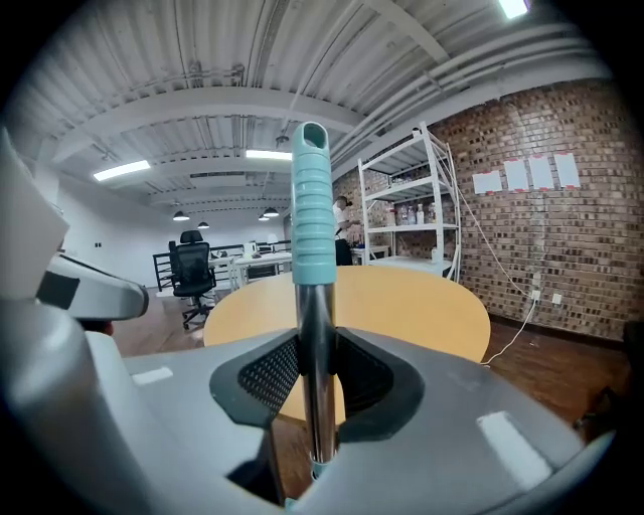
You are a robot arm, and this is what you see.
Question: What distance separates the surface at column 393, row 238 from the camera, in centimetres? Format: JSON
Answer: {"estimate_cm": 228}

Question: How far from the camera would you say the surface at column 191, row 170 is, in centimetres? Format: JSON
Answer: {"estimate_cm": 246}

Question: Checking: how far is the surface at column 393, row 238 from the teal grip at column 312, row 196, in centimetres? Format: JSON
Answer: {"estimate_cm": 249}

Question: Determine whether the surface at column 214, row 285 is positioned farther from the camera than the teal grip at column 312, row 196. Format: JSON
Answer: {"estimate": true}

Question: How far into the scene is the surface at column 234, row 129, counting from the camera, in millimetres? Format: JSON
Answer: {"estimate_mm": 2003}

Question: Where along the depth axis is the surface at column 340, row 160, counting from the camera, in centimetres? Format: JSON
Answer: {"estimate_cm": 318}

